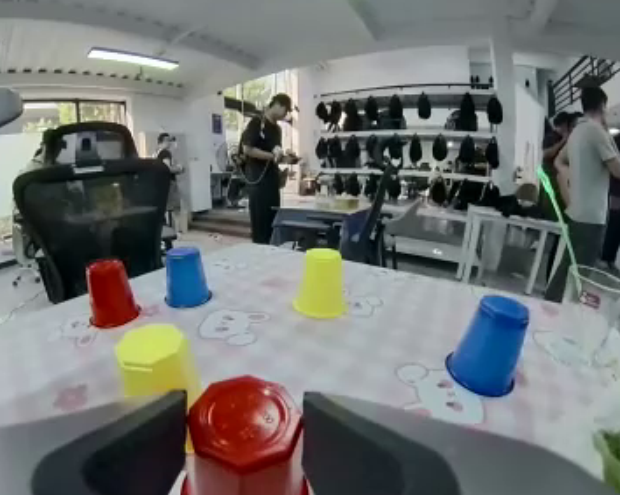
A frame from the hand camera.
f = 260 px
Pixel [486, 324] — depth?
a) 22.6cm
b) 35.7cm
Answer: a) 22.6cm
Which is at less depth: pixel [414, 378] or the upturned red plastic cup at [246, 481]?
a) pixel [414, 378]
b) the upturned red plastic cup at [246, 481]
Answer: b) the upturned red plastic cup at [246, 481]
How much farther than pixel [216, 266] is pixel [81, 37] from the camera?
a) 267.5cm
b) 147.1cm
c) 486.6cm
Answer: b) 147.1cm
